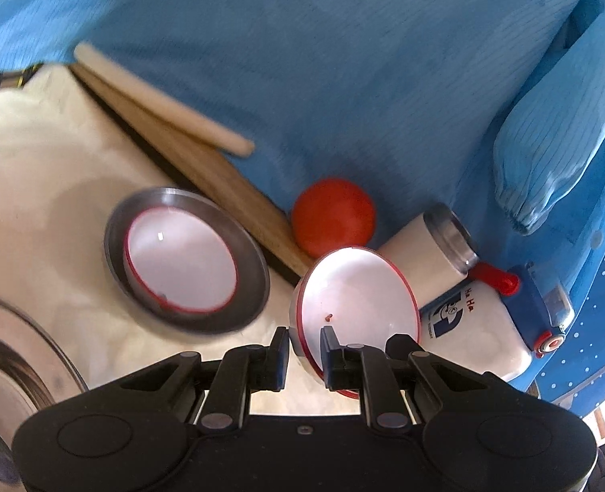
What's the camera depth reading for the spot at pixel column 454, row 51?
Judging by eye, the spot at pixel column 454, row 51 is 17.0 centimetres from the camera.

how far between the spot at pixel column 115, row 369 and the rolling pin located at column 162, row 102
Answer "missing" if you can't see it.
A straight line from the spot at pixel column 115, row 369 to the rolling pin located at column 162, row 102 would be 22.6 centimetres long.

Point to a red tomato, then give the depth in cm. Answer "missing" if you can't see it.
column 333, row 223, 23.3 centimetres

